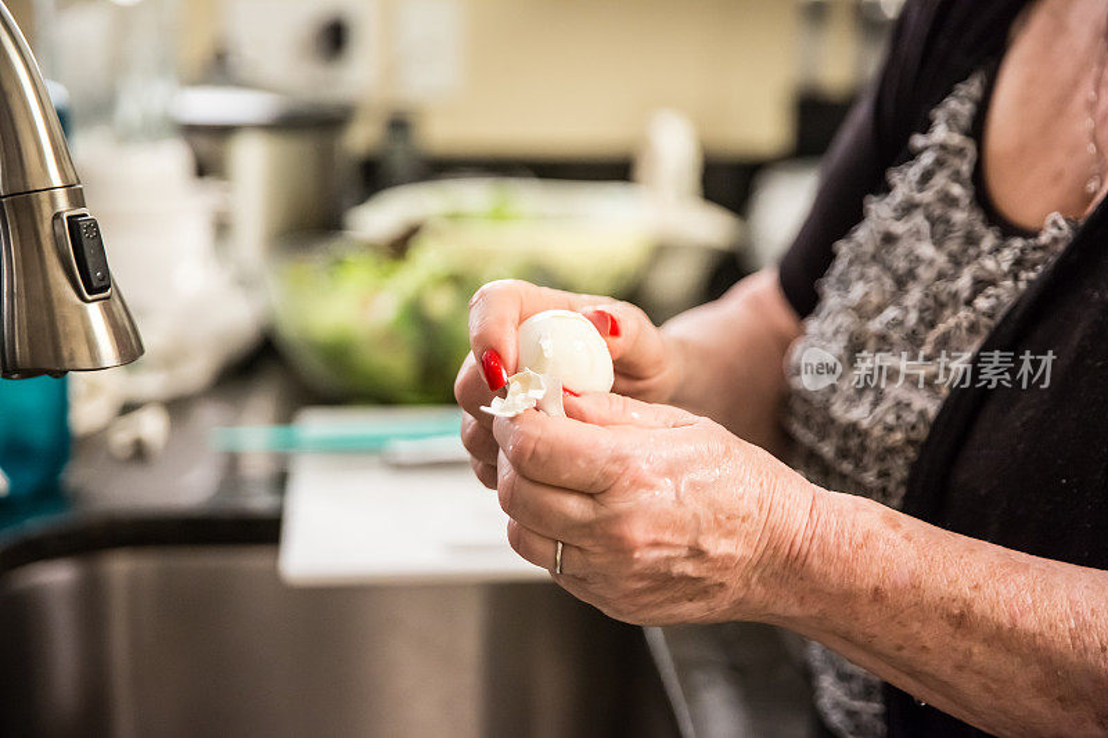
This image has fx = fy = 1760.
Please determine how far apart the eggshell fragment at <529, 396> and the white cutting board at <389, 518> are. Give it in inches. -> Approximately 16.5 inches.
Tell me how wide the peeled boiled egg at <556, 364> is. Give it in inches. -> Maybe 1.4 inches.
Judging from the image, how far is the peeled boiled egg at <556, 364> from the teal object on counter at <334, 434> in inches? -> About 19.7 inches.
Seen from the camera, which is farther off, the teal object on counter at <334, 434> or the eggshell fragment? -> The teal object on counter is further.
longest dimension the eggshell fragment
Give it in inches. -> around 1.3 inches
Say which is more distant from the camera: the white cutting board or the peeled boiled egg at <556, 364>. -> The white cutting board is further.
